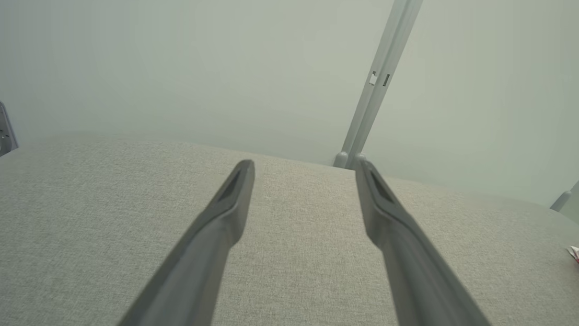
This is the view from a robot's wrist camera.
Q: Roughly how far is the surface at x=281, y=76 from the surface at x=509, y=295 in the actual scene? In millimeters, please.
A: Roughly 575 mm in a straight line.
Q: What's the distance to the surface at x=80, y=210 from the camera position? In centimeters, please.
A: Depth: 26.4 cm.
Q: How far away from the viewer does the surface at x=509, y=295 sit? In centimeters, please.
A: It's about 28.4 cm away.
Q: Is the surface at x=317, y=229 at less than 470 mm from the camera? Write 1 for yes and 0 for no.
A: 1
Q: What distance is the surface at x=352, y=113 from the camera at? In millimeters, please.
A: Maybe 703 mm.
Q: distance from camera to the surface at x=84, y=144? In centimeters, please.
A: I'd say 35.8 cm.
